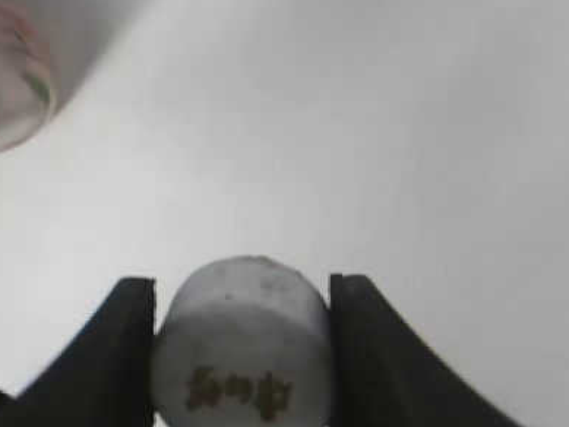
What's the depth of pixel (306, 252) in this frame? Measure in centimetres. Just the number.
31.8
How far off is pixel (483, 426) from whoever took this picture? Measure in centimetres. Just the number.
7.8
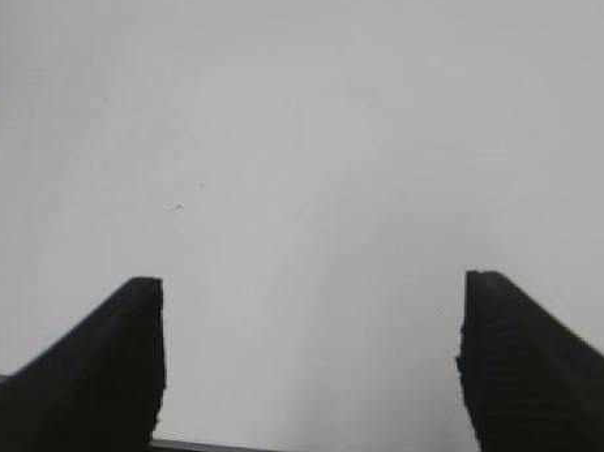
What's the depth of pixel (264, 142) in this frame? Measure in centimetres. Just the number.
42.1
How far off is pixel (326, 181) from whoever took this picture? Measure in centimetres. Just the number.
40.4
